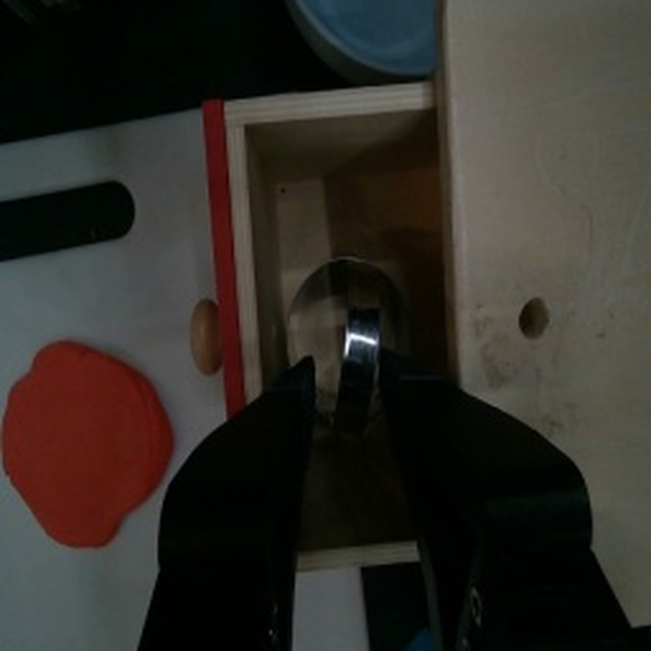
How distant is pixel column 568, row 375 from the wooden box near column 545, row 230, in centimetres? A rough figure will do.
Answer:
They're about 3 centimetres apart.
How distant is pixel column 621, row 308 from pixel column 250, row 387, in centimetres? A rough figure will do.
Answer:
They're about 11 centimetres apart.
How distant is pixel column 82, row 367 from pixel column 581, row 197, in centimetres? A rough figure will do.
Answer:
They're about 24 centimetres apart.
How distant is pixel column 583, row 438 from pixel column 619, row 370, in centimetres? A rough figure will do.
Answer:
They're about 2 centimetres apart.
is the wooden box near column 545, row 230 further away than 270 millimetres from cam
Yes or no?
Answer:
no
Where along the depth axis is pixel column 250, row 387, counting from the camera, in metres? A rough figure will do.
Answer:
It's 0.13 metres away.
